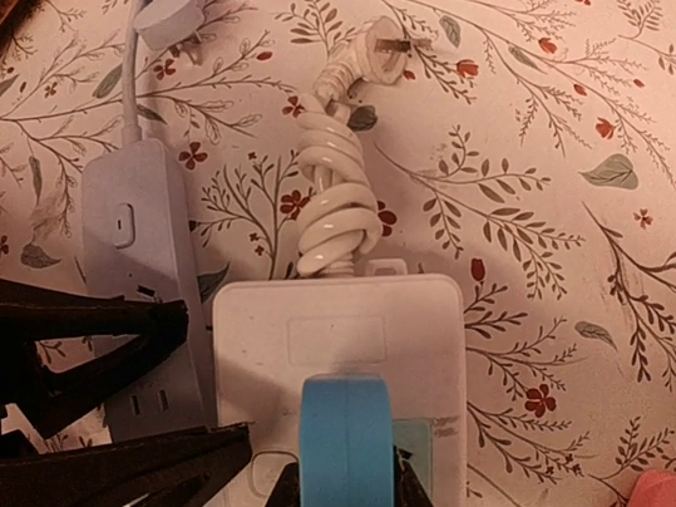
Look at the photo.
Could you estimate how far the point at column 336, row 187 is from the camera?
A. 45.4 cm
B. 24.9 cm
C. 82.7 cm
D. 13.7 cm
D
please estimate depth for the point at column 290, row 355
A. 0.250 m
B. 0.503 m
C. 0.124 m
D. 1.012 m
C
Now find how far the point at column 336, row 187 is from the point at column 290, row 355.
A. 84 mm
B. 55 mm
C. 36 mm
B
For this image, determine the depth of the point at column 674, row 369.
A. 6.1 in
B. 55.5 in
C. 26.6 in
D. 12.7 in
A
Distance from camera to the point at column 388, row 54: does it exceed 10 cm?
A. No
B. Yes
B
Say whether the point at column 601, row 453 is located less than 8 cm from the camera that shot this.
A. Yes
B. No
B
